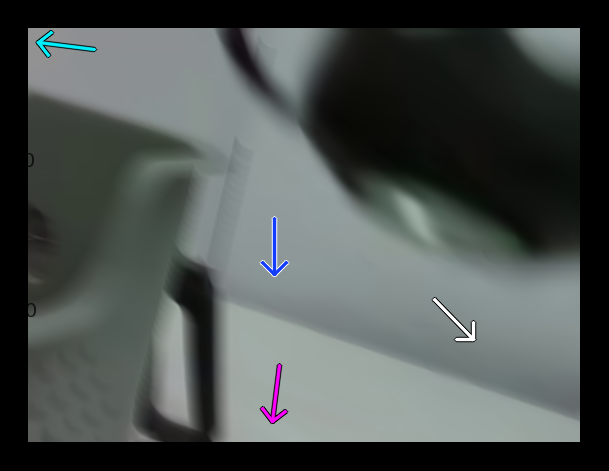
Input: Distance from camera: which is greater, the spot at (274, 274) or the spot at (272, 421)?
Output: spot at (274, 274)
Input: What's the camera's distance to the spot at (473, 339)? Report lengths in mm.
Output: 926
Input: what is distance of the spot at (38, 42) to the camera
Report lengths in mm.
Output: 678
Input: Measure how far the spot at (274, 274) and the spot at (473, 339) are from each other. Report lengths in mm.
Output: 173
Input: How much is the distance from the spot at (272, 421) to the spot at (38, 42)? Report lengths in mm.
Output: 260
